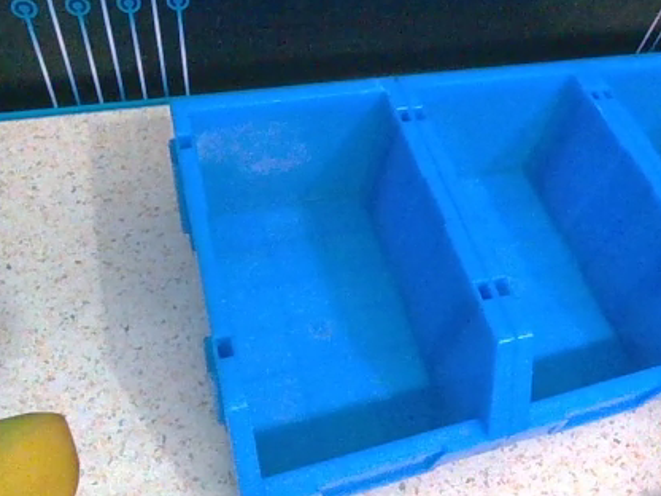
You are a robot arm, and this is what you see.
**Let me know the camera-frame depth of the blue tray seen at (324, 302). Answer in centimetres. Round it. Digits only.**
45

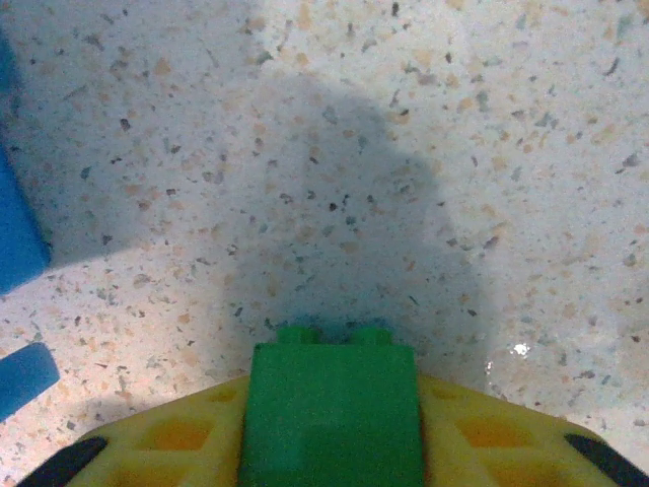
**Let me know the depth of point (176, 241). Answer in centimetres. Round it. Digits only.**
9

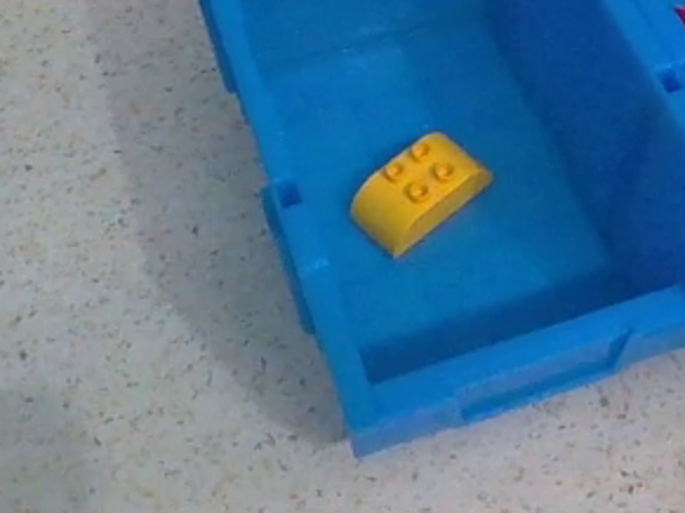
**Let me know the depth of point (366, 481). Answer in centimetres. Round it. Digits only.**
37

